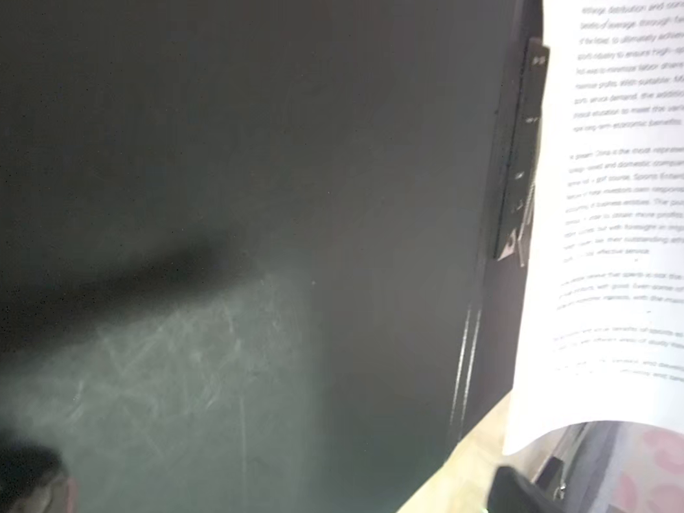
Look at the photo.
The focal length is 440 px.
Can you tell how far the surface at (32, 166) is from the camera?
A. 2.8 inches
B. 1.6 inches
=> A
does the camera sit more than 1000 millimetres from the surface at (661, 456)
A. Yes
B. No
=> B
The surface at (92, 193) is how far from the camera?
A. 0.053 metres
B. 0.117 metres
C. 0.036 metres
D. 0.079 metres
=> D
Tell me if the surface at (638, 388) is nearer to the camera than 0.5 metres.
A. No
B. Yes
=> B
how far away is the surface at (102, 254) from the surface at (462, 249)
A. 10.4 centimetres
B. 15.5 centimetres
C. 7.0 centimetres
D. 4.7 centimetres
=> B
